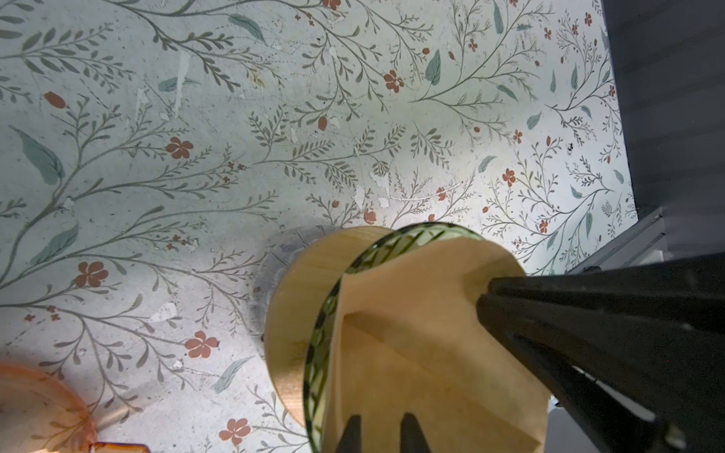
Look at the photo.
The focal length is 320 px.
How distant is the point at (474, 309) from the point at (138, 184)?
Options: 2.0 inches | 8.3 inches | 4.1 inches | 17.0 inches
8.3 inches
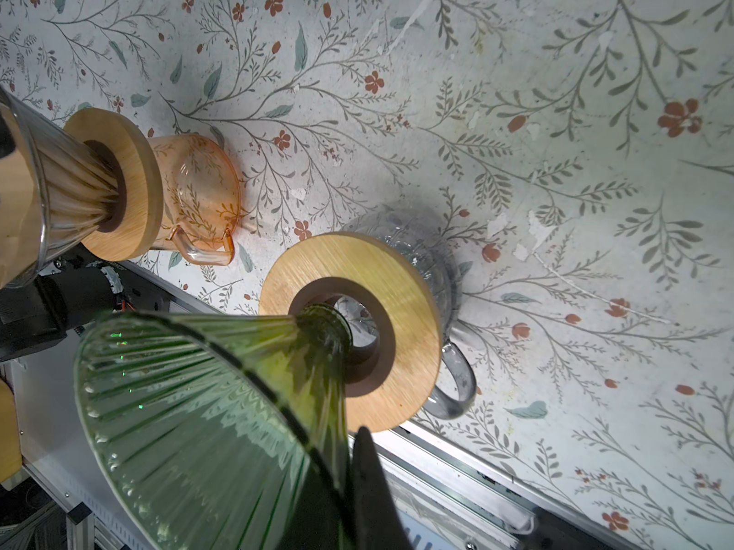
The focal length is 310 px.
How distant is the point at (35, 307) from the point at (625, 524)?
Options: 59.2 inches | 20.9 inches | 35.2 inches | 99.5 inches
20.9 inches
